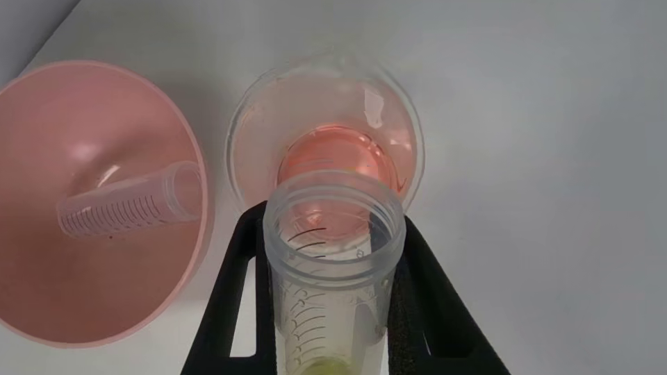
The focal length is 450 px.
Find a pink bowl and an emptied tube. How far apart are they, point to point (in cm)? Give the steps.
Pink bowl: at (18, 294), depth ≈ 25.5 cm
Emptied tube: at (132, 207), depth ≈ 24.9 cm
Gap in the image plane ≈ 8.4 cm
Depth gap = 25.5 - 24.9 = 0.6 cm
Straight-line distance = √(gap in the image plane² + depth gap²) = √(8.4² + 0.6²) = 8.4 cm
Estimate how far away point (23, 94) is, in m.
0.252
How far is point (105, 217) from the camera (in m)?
0.263
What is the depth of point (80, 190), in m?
0.303
